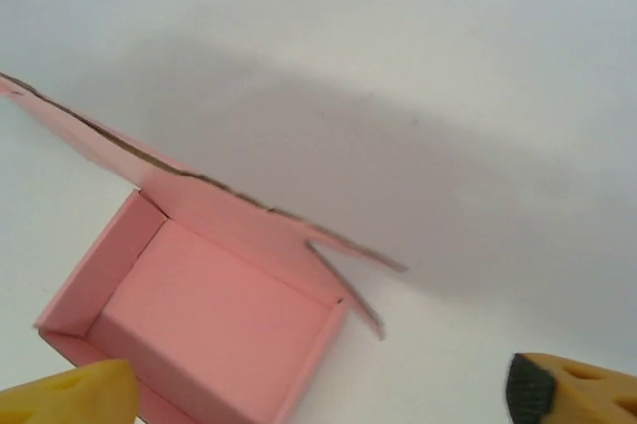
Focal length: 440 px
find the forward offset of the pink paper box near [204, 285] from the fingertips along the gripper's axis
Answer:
Around 16.7 cm.
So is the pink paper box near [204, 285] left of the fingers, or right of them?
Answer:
Left.
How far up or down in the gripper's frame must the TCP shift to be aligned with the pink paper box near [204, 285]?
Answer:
Down 9.3 cm.
